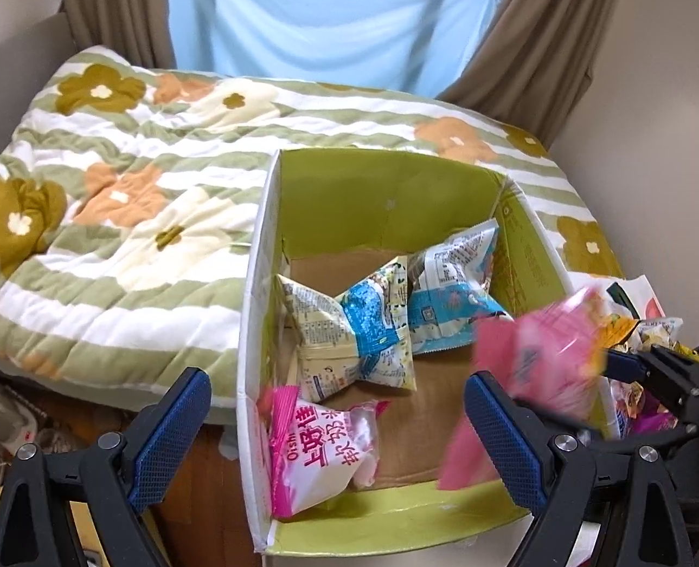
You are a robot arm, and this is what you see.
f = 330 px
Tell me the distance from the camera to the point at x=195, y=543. approx. 57.3 cm
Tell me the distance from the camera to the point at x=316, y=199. approx. 30.5 cm
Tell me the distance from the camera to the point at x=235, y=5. approx. 84.4 cm
